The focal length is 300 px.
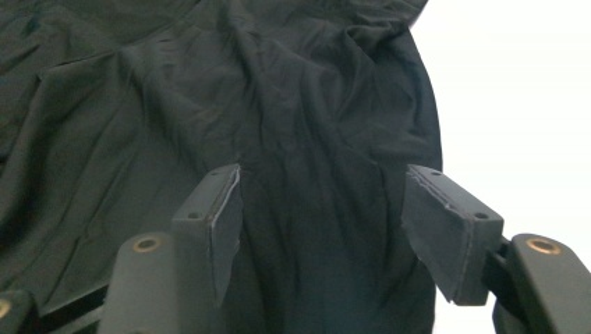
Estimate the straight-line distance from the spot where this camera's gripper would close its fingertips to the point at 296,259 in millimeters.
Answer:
40

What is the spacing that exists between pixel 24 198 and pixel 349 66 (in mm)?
187

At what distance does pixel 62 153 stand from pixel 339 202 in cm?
15.1

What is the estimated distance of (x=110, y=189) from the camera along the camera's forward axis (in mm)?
155

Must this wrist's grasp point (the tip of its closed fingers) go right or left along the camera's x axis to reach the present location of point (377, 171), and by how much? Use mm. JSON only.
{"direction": "right", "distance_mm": 32}

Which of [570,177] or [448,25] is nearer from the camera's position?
[570,177]

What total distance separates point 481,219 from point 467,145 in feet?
0.399

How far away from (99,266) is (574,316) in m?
0.149

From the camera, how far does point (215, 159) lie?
0.159 meters

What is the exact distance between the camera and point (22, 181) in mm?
150

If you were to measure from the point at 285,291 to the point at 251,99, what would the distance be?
111 millimetres

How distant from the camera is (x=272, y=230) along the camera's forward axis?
14.0 cm

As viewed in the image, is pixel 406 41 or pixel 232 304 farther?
pixel 406 41

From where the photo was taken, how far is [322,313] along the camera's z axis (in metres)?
0.123

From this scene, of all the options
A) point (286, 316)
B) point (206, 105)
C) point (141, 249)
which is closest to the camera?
point (141, 249)

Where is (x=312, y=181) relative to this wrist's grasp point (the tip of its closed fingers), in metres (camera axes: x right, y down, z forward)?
(0.000, 0.001, 0.039)

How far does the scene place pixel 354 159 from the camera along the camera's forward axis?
0.512ft

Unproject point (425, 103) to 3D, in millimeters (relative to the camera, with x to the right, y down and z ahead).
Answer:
(74, -36, 172)

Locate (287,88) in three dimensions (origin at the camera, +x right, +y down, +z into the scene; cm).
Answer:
(-0.4, -4.8, 18.5)

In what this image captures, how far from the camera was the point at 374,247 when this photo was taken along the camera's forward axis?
0.435 ft

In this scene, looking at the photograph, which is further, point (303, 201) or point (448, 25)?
point (448, 25)

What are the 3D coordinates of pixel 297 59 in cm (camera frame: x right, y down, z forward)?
(0.2, -7.0, 19.6)

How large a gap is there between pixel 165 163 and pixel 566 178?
210mm

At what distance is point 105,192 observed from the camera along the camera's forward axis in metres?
0.154

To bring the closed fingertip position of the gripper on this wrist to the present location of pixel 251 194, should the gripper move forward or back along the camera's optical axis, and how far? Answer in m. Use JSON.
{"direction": "forward", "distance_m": 0.038}

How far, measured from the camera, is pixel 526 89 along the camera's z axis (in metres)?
0.193

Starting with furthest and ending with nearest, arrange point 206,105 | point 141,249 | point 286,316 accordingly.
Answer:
1. point 206,105
2. point 286,316
3. point 141,249
